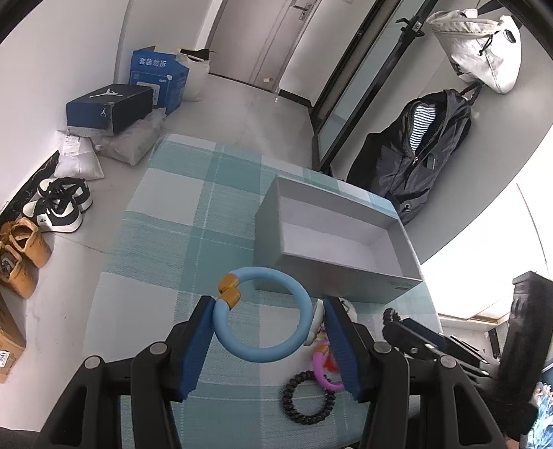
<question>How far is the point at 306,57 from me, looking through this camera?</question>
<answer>about 190.1 cm</answer>
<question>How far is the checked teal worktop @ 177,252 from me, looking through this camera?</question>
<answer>about 20.5 cm</answer>
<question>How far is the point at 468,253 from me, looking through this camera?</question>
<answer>about 48.6 cm</answer>
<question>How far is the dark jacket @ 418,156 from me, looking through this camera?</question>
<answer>about 49.3 cm</answer>
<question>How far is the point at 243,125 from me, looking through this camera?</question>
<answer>about 140.6 cm</answer>
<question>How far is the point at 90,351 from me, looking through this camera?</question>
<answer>about 11.5 cm</answer>
